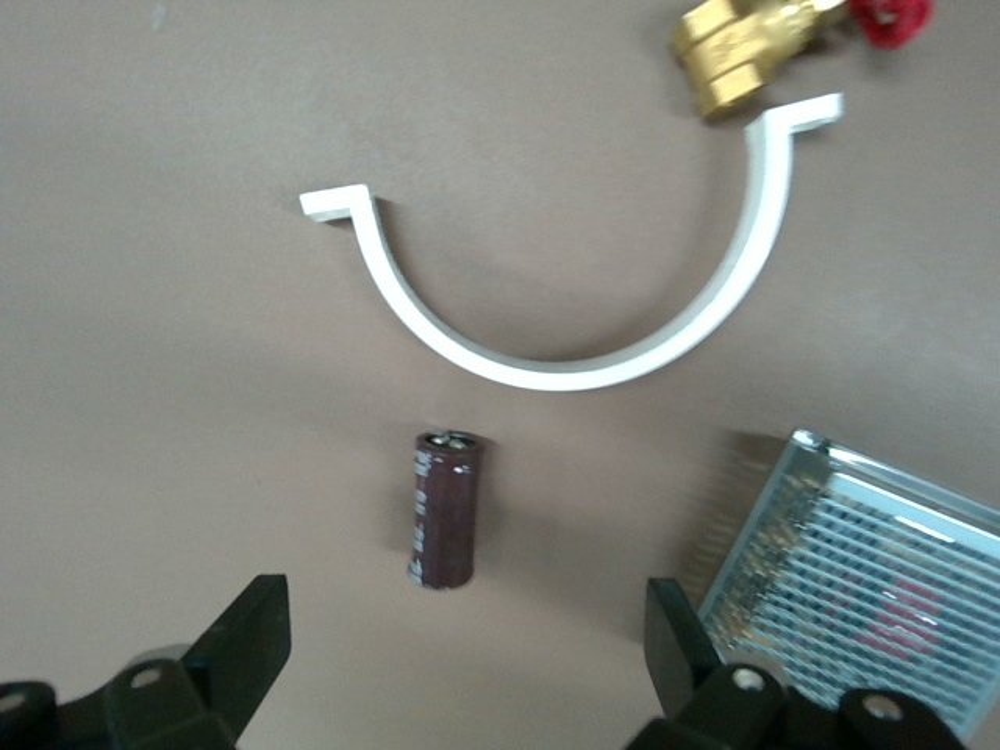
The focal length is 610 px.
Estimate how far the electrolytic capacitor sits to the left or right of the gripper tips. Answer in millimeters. left 14 millimeters
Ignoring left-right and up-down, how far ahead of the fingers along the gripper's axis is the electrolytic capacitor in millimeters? around 82 millimeters
